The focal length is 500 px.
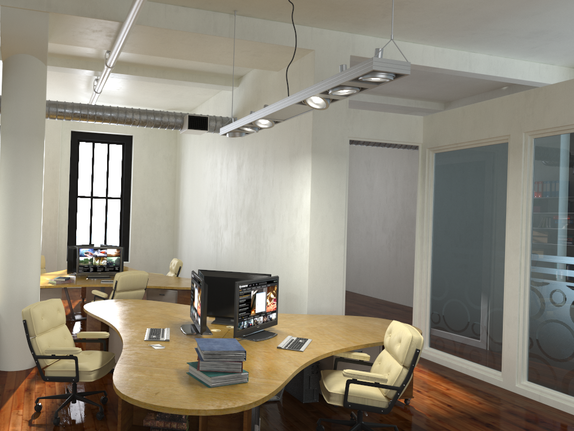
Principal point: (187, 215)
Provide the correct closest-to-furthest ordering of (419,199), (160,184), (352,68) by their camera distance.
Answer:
1. (352,68)
2. (419,199)
3. (160,184)

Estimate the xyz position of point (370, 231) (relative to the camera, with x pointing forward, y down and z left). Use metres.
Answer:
(12.72, 0.41, -4.67)

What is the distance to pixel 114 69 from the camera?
28.0 feet

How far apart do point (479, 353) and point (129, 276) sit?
4.74m

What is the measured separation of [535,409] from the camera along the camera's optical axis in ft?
16.8

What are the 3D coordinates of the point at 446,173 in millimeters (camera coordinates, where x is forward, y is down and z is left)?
(6776, -569, -3527)

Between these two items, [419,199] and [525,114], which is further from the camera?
[419,199]

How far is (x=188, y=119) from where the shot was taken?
876 centimetres

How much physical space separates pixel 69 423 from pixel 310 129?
4.61 m

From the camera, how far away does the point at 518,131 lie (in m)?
5.69

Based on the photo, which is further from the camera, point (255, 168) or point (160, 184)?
point (160, 184)

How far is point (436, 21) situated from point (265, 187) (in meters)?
3.20

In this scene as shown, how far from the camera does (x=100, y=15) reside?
19.0 feet

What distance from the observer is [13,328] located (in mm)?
5816

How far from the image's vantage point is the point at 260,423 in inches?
179

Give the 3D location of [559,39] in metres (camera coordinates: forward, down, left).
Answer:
(6.76, -2.39, -5.06)

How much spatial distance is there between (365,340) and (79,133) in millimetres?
9699

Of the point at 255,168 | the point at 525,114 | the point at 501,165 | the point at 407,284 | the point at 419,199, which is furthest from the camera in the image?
the point at 407,284

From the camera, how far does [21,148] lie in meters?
5.83

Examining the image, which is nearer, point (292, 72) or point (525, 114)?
point (525, 114)

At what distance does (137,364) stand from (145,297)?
7641mm

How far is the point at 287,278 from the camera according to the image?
281 inches

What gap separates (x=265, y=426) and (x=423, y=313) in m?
3.68
